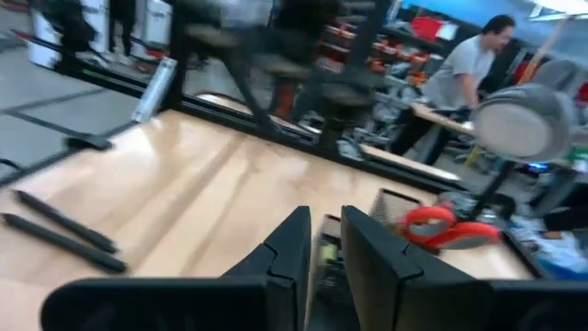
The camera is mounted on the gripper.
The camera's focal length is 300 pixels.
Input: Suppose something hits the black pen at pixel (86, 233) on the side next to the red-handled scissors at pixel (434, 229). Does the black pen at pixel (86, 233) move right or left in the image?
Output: left
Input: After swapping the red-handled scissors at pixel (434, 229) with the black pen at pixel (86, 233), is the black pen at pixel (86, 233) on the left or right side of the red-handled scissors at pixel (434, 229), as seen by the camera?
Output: right
